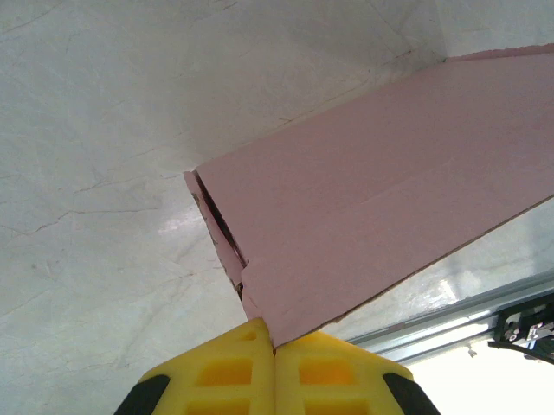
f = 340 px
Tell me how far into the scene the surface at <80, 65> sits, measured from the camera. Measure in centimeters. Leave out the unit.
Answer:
19.6
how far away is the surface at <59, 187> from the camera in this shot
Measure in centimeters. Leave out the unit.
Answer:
22.6
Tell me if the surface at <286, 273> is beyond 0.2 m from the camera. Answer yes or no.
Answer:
No
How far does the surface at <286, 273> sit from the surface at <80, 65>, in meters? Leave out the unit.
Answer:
0.180
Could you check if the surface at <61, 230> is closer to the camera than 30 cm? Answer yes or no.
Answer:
Yes
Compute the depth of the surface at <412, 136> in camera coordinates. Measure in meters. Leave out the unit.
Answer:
0.159
